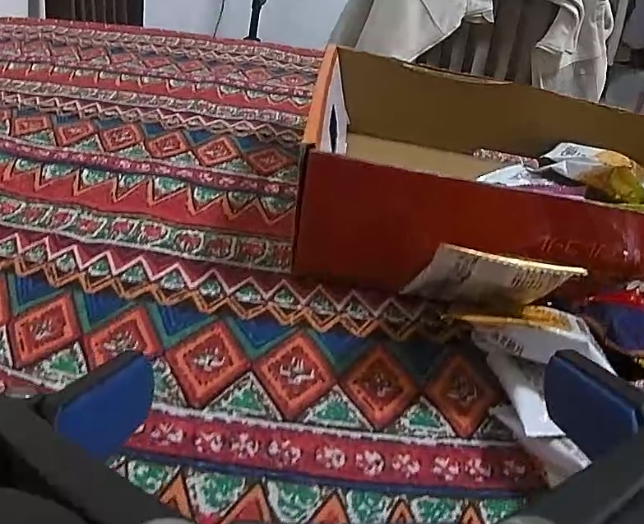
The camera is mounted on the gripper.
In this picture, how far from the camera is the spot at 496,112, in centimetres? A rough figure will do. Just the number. 48
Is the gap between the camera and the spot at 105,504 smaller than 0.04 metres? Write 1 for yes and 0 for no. 0
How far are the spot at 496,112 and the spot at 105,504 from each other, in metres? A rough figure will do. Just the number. 0.47
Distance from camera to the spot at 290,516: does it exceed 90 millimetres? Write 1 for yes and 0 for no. 1
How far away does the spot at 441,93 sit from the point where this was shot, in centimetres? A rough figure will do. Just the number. 47
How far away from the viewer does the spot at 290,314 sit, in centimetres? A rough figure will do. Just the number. 28
